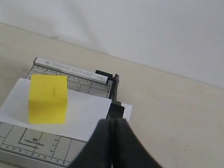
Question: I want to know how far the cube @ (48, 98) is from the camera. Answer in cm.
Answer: approximately 40.1 cm

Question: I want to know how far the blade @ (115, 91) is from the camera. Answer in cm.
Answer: approximately 51.2 cm

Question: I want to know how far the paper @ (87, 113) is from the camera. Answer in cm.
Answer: approximately 47.1 cm

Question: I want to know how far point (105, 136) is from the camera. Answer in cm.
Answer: approximately 9.8 cm

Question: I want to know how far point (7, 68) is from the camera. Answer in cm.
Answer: approximately 56.9 cm

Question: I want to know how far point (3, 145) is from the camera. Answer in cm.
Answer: approximately 39.7 cm

